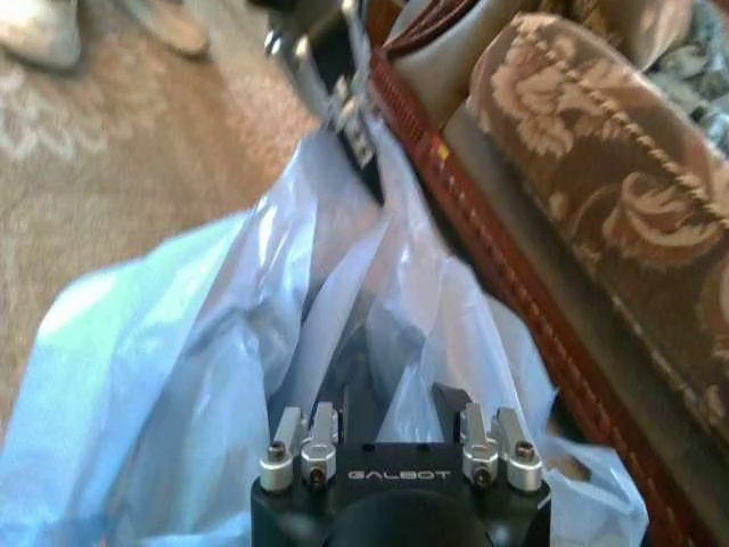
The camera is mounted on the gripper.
Prompt: Where along the depth axis is the spot at pixel (x=679, y=34), counting from the camera?
Response: Around 104.1 cm.

Prompt: Is it the spot at pixel (x=224, y=74) or the spot at pixel (x=111, y=234) that's farther from the camera?
Response: The spot at pixel (x=224, y=74).

Prompt: Depth to the spot at pixel (x=9, y=357), please.
Response: Around 35.6 cm.

